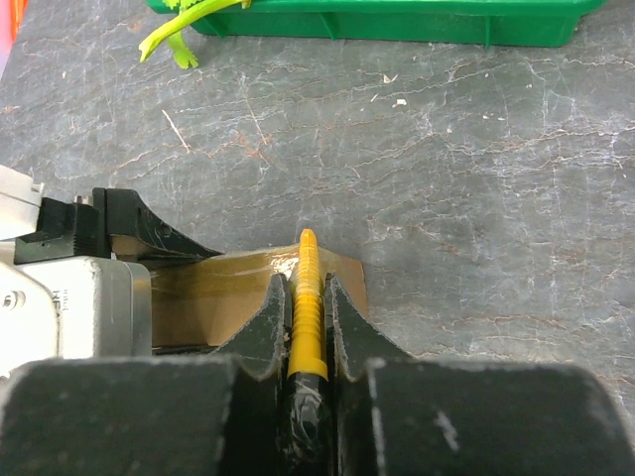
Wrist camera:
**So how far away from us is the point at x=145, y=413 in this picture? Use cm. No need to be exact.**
Its depth is about 3cm.

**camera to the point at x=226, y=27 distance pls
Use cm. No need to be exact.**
Close to 37cm.

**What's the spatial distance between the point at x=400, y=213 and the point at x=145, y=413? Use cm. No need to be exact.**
~27cm

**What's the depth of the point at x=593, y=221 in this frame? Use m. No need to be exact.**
0.24m, roughly.

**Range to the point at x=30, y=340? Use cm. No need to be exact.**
Roughly 10cm.

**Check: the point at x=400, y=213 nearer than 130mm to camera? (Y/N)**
N

